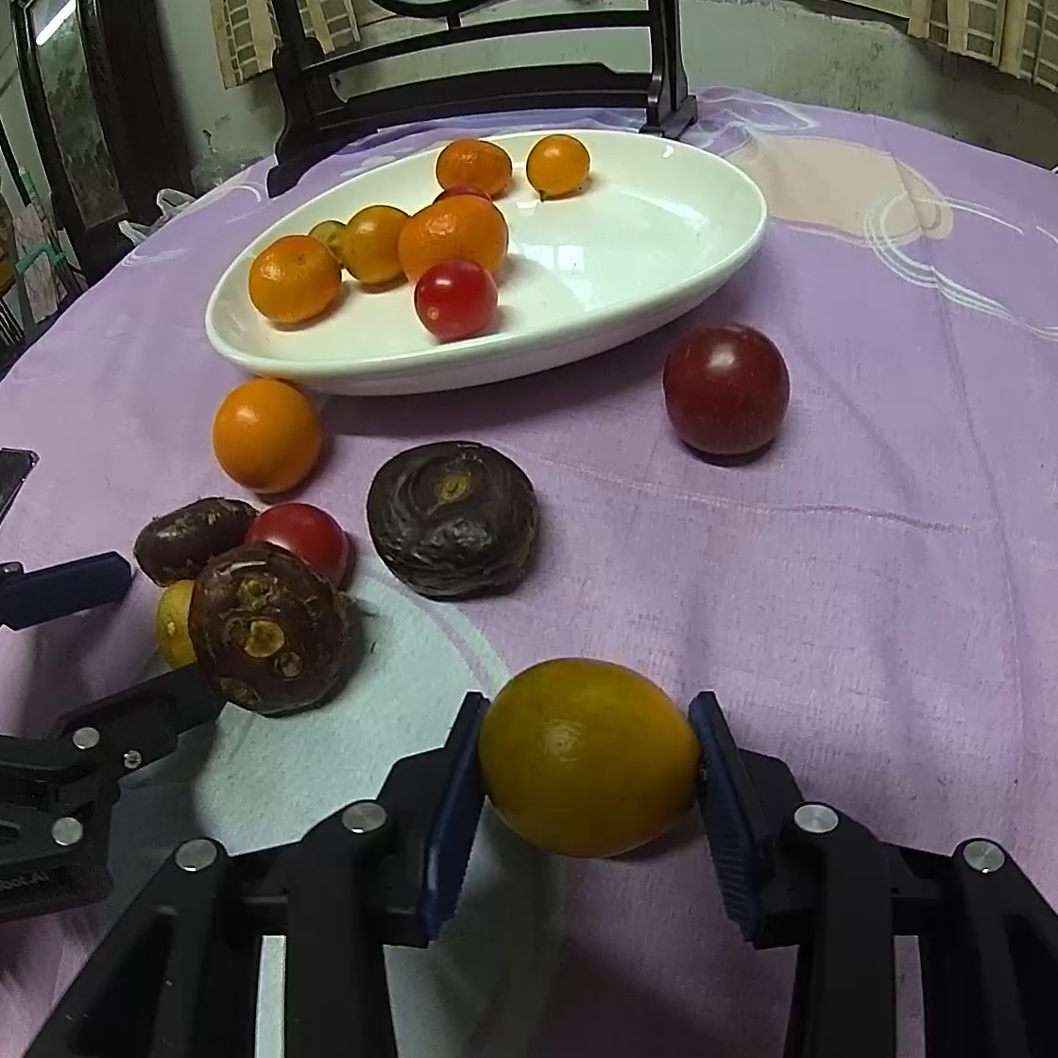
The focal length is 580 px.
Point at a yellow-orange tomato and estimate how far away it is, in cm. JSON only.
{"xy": [588, 755], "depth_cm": 9.2}
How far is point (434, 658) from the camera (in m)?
0.141
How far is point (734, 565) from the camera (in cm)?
15.0
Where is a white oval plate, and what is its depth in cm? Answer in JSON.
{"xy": [665, 219], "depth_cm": 25.0}
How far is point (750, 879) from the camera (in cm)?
6.9
